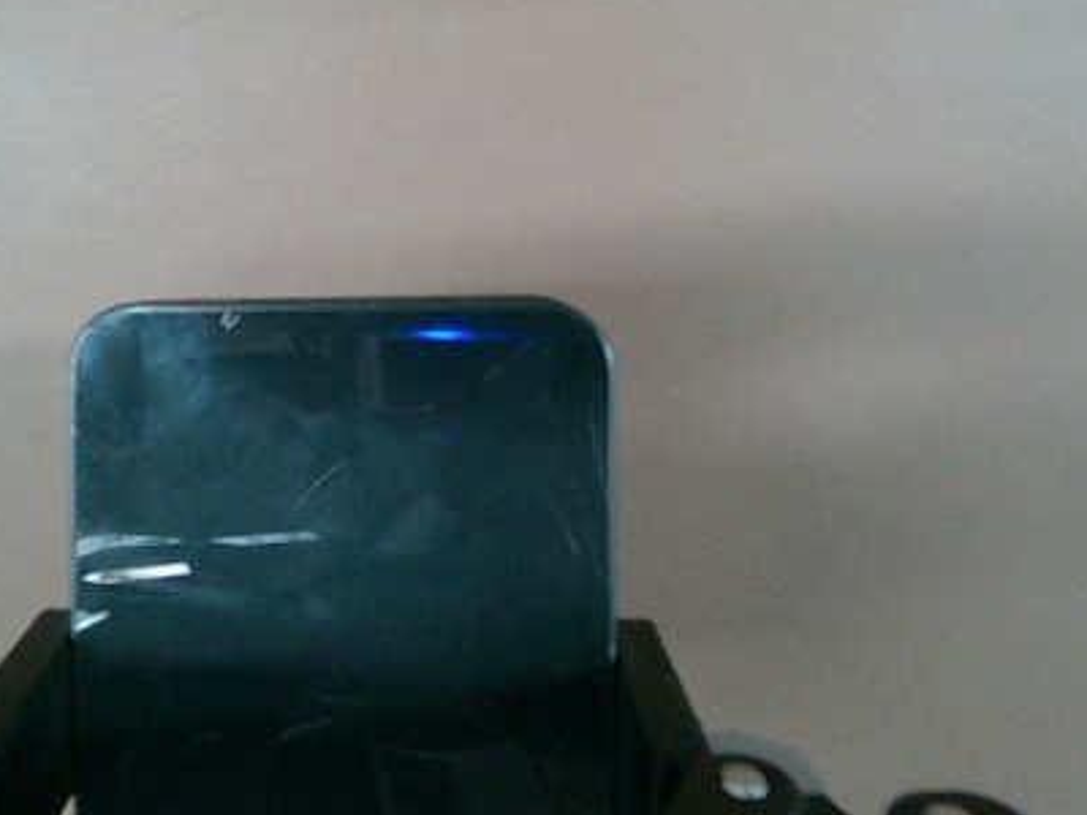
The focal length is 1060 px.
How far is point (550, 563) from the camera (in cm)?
14.1
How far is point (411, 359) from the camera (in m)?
0.14
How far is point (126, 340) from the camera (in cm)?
14.9
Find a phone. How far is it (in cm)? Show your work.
Position in the image: (349, 631)
Edge pixels: (72, 608), (612, 608)
Size in pixels = 612 − 72 = 540 px
Real size ≈ 7.4 cm
Depth = focal length × real size ÷ size in pixels = 1060 × 7.4 ÷ 540 = 14.5 cm
